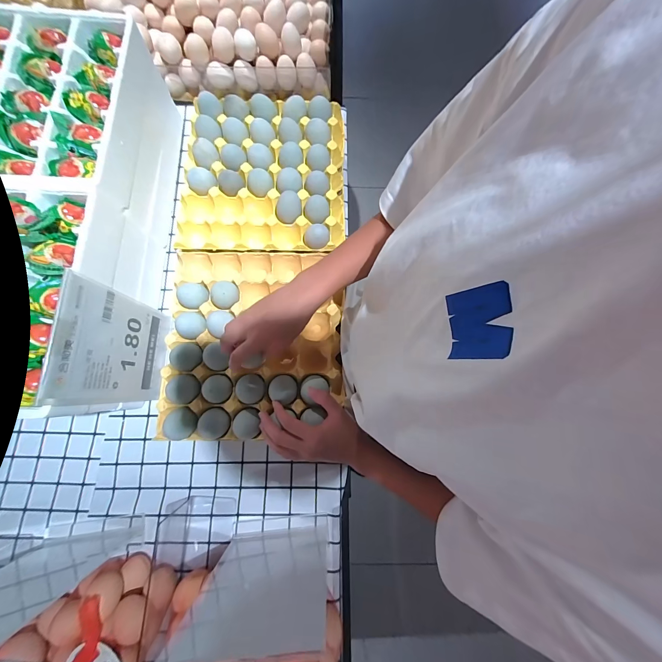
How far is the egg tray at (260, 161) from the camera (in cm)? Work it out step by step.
Endpoints: (184, 171), (343, 171)
Actual size ≈ 27.5 cm
Apparent size = 343 − 184 = 159 px
Focal length ≈ 290 px
Depth = focal length × actual size / apparent size = 290 × 27.5 / 159 = 50.2 cm
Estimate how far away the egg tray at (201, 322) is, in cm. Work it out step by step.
Endpoints: (246, 251), (246, 441)
Actual size ≈ 29.6 cm
Apparent size = 441 − 251 = 190 px
Depth = focal length × actual size / apparent size = 290 × 29.6 / 190 = 45.2 cm
